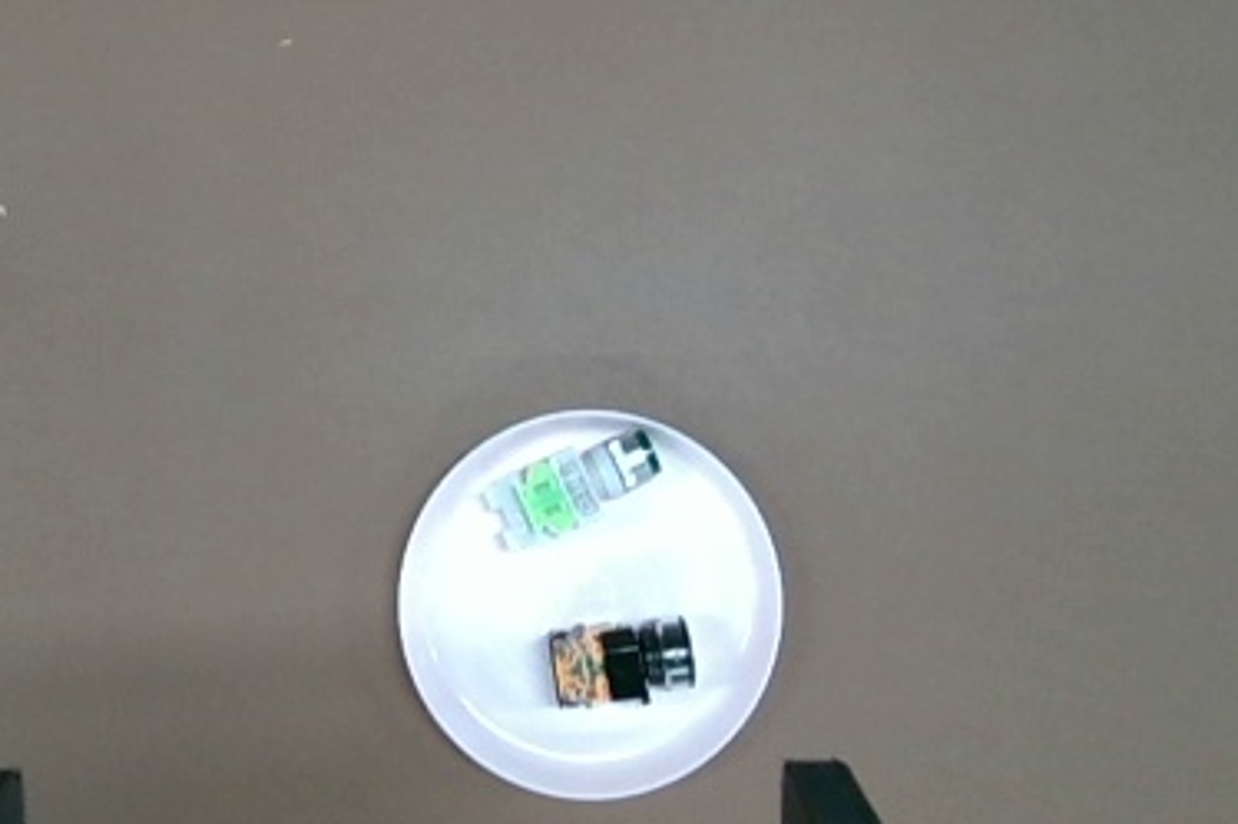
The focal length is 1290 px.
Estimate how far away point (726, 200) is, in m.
0.652
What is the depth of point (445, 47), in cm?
66.0
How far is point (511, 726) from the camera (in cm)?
62.3
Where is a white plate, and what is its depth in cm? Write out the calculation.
Position in the image: (484, 666)
Endpoints: (590, 412), (590, 799)
Span in pixels = 799 − 412 = 387 px
Real span ≈ 18.5 cm
Distance = focal length × real span / span in pixels = 1290 × 18.5 / 387 = 61.7 cm
